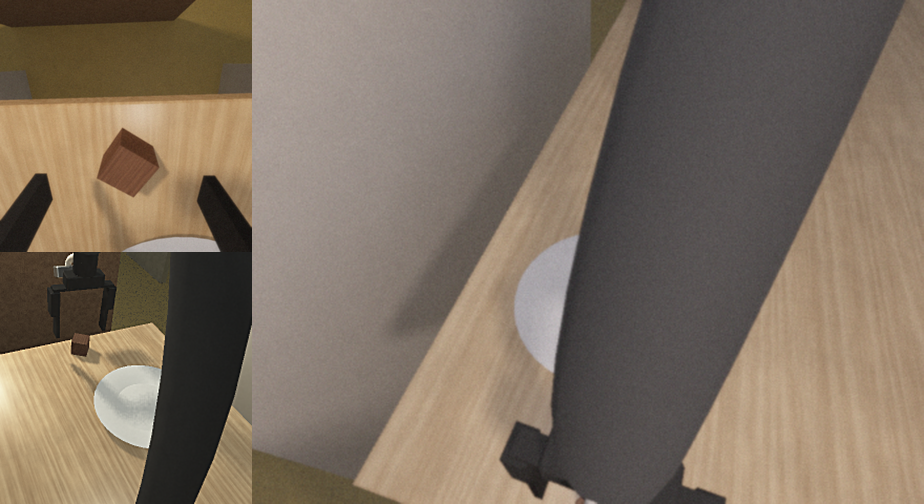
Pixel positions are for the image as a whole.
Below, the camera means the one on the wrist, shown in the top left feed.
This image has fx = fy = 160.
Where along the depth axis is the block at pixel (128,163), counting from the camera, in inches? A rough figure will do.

approx. 5 inches

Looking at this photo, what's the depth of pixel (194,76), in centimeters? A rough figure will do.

approx. 102 centimeters

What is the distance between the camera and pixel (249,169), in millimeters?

approx. 175 millimeters

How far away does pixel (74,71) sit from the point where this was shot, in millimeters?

approx. 1023 millimeters

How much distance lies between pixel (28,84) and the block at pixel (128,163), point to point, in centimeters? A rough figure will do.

approx. 115 centimeters

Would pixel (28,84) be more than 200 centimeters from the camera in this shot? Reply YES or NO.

NO

